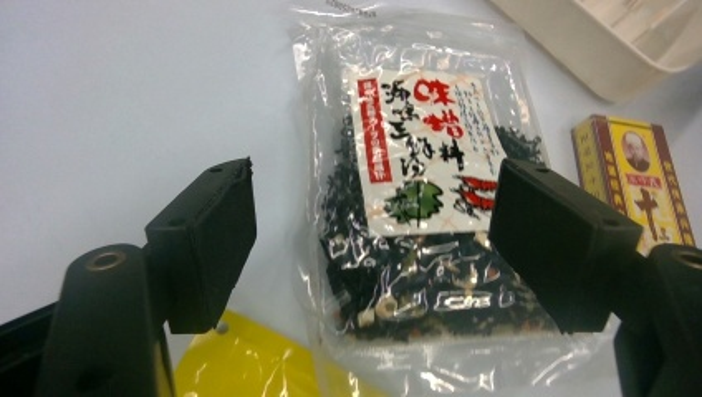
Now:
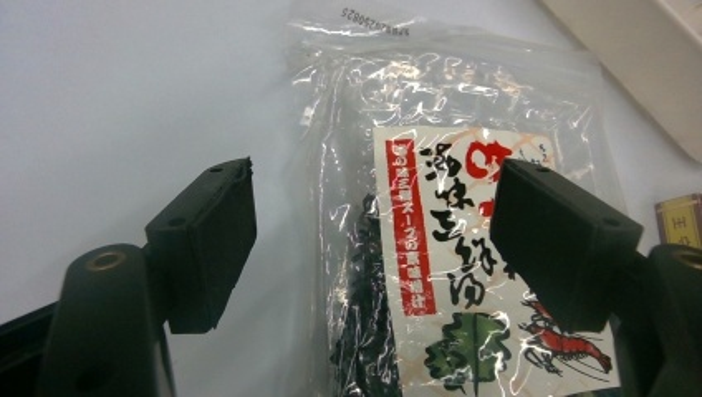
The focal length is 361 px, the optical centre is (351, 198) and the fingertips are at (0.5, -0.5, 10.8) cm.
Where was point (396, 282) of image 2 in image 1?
[365, 164]
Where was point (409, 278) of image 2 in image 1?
[374, 161]
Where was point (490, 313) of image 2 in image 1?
[430, 181]
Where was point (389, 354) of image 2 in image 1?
[360, 205]
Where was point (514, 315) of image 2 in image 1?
[446, 182]
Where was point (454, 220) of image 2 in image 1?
[405, 127]
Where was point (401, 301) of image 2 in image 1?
[368, 175]
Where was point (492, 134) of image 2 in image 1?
[434, 75]
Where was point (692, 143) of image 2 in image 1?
[597, 84]
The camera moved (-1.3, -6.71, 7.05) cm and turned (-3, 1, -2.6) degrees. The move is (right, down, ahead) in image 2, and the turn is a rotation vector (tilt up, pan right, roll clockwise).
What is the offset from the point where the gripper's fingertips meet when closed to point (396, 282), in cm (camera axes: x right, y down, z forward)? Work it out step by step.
Same point in image 1: (365, 164)
Lens distortion: small
Corrected for the turn = (365, 164) rotated by (3, -1, 2.6) degrees = (361, 145)
Parallax in y = 145 - 282 = -137 px
Pixels from centre = 145 - 198 = -53 px
Depth = (focal length × move down - pixels from centre × move ahead) / parallax = (361 × (-6.71) - (-53) × 7.05) / (-137) = (-2422.31 - (-373.65)) / (-137) = -2048.66 / (-137) = 15.0 cm
Right of the camera = (x - centre x) × depth / focal length = (396 - 351) × 15.0 / 361 = 1.9 cm
Down from the camera = (y - centre y) × depth / focal length = (282 - 198) × 15.0 / 361 = 3.5 cm
From the fingertips = (right, down, depth) - fingertips = (1.9, 3.5, 15.0) - (0.5, -0.5, 10.8) = (1.4, 4.0, 4.2) cm
Would the fingertips close on that exact spot? no
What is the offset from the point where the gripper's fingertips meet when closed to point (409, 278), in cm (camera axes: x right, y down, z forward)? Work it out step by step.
Same point in image 1: (374, 161)
Lens distortion: small
Corrected for the turn = (374, 161) rotated by (3, -1, 2.6) degrees = (370, 143)
Parallax in y = 143 - 278 = -135 px
Pixels from centre = 143 - 198 = -55 px
Depth = (focal length × move down - pixels from centre × move ahead) / parallax = (361 × (-6.71) - (-55) × 7.05) / (-135) = (-2422.31 - (-387.75)) / (-135) = -2034.56 / (-135) = 15.1 cm
Right of the camera = (x - centre x) × depth / focal length = (409 - 351) × 15.1 / 361 = 2.4 cm
Down from the camera = (y - centre y) × depth / focal length = (278 - 198) × 15.1 / 361 = 3.3 cm
From the fingertips = (right, down, depth) - fingertips = (2.4, 3.3, 15.1) - (0.5, -0.5, 10.8) = (1.9, 3.8, 4.3) cm
Would the fingertips close on that exact spot? no
